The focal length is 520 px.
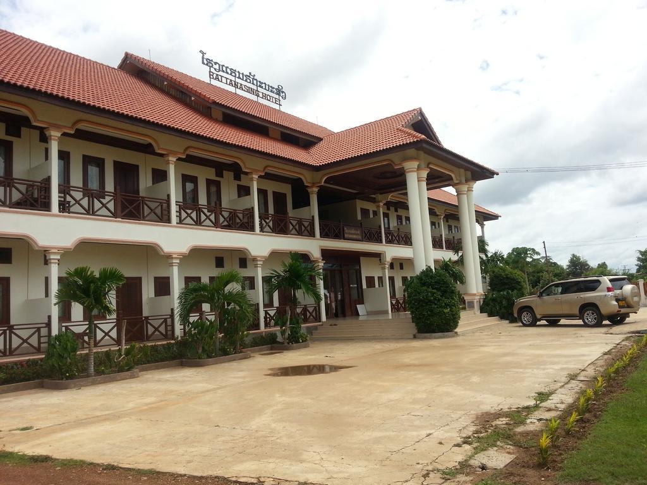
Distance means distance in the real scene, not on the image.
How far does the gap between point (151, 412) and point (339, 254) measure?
1773 cm

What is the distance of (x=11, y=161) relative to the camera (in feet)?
46.2

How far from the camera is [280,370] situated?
1230cm

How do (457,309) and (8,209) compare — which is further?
(457,309)

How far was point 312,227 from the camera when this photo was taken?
22.4 metres

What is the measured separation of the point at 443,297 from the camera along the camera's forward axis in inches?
707

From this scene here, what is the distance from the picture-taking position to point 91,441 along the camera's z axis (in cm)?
633

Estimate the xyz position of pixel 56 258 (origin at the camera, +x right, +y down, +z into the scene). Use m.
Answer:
(-6.71, 0.40, 13.09)

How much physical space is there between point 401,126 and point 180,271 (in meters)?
10.9

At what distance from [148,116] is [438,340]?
1157 centimetres

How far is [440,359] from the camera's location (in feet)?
39.5

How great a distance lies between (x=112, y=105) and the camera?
14750 mm

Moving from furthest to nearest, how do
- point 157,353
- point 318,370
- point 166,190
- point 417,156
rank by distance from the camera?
point 417,156 → point 166,190 → point 157,353 → point 318,370

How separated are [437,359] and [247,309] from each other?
19.1 ft

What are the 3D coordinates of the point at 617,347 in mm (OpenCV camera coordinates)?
(6629, 2357, 11734)

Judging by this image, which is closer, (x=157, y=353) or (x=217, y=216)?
(x=157, y=353)

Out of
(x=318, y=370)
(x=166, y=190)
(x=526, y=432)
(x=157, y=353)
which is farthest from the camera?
(x=166, y=190)

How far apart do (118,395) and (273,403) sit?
12.2 feet

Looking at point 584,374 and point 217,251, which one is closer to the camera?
point 584,374

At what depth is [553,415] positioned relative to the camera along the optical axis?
241 inches

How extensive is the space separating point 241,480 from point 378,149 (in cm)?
1665

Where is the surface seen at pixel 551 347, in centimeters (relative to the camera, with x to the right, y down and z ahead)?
(554, 254, 1266)

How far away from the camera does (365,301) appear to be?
26.9 m
